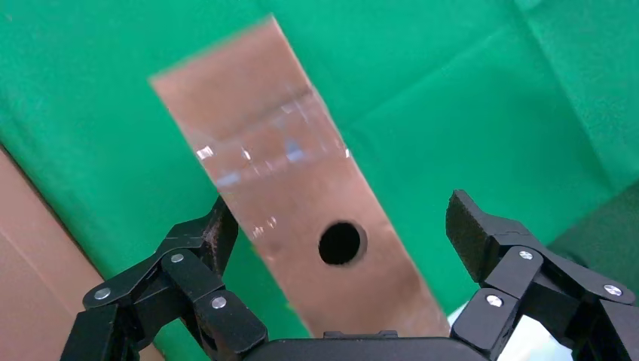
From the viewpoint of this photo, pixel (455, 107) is 250 millimetres away.
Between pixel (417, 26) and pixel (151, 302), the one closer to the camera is pixel (151, 302).
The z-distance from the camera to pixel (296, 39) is 238 millimetres.
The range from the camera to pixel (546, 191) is 263 millimetres.
